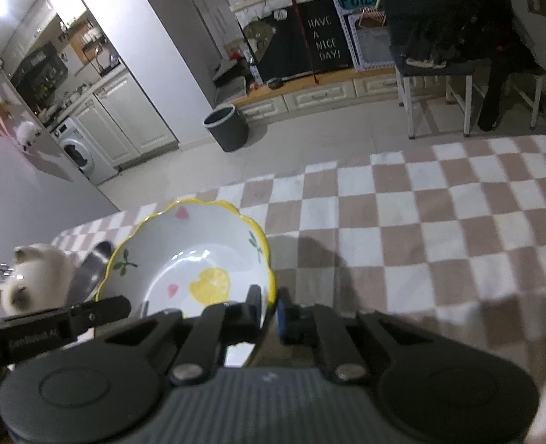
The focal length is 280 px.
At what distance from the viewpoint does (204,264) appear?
197 millimetres

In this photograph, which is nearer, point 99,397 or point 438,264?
point 99,397

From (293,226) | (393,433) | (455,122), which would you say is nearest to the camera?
(393,433)

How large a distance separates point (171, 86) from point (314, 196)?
5.894 ft

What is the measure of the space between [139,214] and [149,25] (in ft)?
5.346

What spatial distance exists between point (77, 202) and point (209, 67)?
4.468ft

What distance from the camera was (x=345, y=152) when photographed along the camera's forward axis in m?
1.361

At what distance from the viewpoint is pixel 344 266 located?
21.9 centimetres

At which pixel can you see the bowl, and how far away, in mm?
[192,259], 204 mm

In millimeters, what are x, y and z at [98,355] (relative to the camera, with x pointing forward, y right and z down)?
(55, -45, 34)

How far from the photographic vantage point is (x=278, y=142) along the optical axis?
1.640 meters

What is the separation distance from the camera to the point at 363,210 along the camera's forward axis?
0.244 metres

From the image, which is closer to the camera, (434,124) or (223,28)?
(434,124)

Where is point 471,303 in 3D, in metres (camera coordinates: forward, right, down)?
(0.159, 0.146, 0.058)

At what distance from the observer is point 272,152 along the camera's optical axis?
5.241 feet

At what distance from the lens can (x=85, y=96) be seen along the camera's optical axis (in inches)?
66.37

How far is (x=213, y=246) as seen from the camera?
201 mm

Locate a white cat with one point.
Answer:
(28, 278)

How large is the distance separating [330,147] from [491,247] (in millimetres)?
1331
